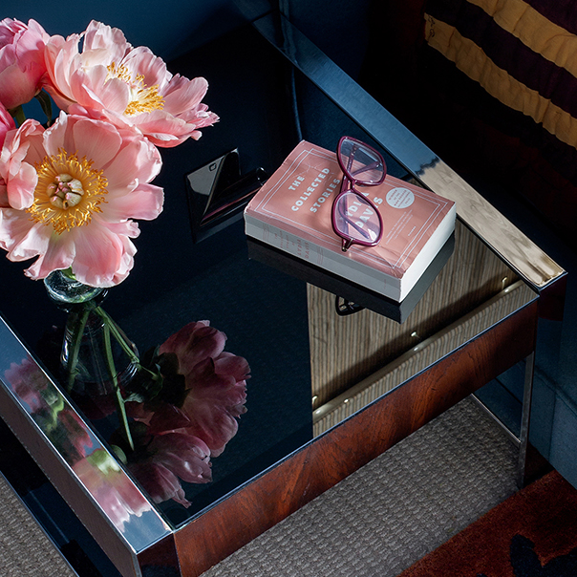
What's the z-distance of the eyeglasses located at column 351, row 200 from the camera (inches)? Roughly 74.8in.
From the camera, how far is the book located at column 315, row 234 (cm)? 188.0cm.
